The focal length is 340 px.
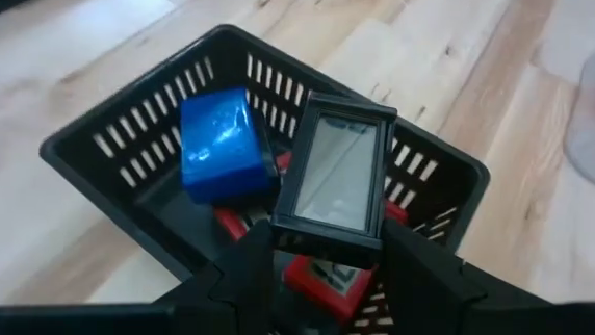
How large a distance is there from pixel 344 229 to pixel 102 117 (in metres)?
0.122

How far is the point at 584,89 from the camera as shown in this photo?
0.864 feet

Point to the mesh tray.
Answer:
(109,143)

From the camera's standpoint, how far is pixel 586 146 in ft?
0.757

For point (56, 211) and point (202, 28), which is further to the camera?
point (202, 28)

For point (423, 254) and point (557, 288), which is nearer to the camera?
point (423, 254)

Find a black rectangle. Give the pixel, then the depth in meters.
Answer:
(335,179), 0.112 meters

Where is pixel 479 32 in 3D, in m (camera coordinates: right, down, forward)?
(0.159, -0.118, 0.296)

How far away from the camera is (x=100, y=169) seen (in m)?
0.157

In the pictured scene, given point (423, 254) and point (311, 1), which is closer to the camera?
point (423, 254)

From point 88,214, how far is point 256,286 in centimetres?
15.3

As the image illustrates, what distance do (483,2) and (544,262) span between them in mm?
258

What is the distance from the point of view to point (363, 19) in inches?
11.64

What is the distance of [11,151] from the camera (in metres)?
0.199

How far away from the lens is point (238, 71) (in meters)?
0.195

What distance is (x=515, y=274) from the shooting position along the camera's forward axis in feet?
0.581

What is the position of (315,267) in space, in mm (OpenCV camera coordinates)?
(9, 48, 158)

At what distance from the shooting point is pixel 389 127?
12.3 cm

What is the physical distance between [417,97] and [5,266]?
265 mm
